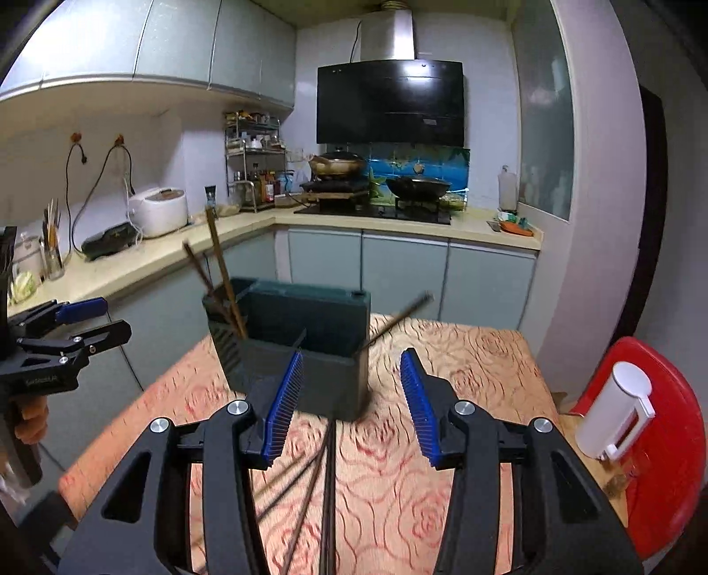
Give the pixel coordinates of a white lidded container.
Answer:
[620,412]

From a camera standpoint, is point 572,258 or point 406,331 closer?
point 406,331

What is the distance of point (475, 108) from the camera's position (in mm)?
1177

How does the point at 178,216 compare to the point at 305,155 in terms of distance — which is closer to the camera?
the point at 178,216

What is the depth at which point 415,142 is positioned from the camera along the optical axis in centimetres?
128.9

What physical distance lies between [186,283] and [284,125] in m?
1.334

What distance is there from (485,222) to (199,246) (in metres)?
1.247

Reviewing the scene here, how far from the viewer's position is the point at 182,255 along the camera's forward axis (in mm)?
763

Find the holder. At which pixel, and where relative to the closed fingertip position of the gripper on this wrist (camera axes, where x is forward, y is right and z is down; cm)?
[310, 323], offset (20.2, -5.2, 0.4)

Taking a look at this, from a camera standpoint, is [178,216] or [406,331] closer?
[406,331]

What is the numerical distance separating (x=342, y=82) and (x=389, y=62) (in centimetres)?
30.1

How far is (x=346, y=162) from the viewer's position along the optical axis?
4.053ft

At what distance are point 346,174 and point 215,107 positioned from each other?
84.7 centimetres

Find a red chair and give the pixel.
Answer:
(664,442)

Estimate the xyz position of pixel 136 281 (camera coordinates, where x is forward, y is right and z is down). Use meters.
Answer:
(0.607, -0.624, -0.026)

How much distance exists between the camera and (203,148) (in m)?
1.128

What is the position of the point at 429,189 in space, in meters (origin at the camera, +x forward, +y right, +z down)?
(1.145, 0.353, -0.456)

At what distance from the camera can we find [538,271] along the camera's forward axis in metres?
0.896

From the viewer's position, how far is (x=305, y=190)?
1.291 metres

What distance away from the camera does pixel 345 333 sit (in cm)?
32.4
